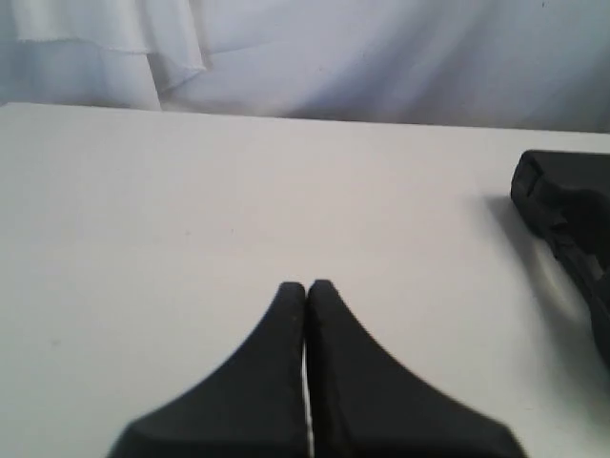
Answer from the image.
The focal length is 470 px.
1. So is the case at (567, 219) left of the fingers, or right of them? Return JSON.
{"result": "right"}
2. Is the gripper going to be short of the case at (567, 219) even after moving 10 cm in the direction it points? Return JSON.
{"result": true}
